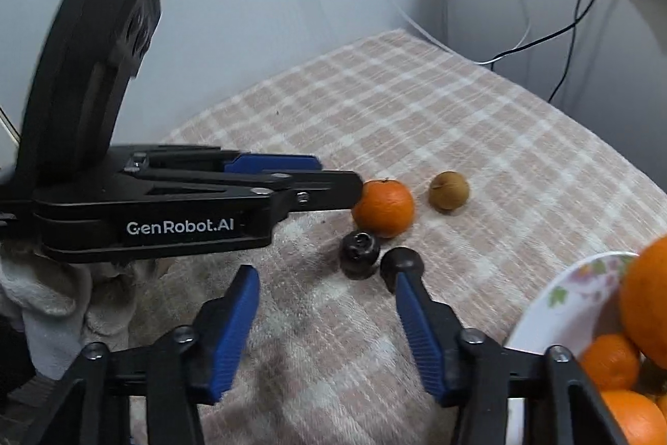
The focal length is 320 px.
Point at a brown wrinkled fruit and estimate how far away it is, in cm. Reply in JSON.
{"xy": [448, 188], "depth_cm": 18.9}
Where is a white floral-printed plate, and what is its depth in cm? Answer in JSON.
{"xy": [576, 308], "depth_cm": 11.8}
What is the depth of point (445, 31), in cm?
47.7
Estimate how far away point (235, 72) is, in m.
0.33
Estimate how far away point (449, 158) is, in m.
0.23
